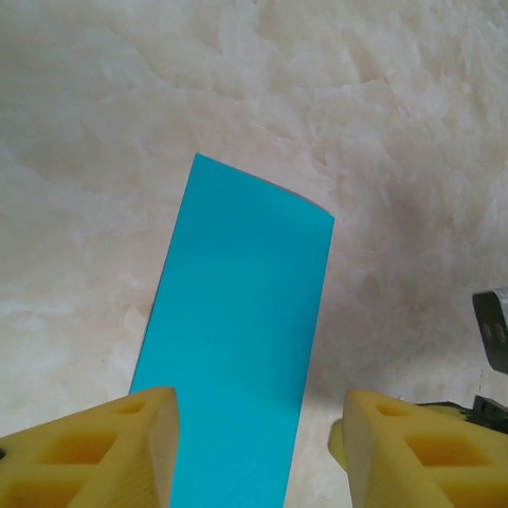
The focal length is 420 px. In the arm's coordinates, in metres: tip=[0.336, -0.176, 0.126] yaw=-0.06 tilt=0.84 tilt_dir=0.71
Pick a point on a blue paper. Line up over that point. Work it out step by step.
Blue paper: at (230, 338)
Where the gripper would land: (102, 353)
Offset right in the picture: about 0.065 m
Offset up in the picture: about 0.003 m
Picture right, in the arm's axes = (cos(yaw), sin(yaw)) = (cos(-0.06), sin(-0.06)) = (0.998, -0.060)
Picture up, in the arm's axes = (-sin(yaw), cos(yaw)) = (0.060, 0.998)
Move = offset right * picture right + offset up * picture up = 0.065 * (0.998, -0.060) + 0.003 * (0.060, 0.998) = (0.065, -0.001) m
Target = tip + move = (0.336, -0.176) + (0.065, -0.001) = (0.401, -0.177) m
Distance to move = sqrt(0.065^2 + (-0.001)^2) = 0.065 m
Lined up already (within 0.02 m)? 0.065 >= 0.02, so no
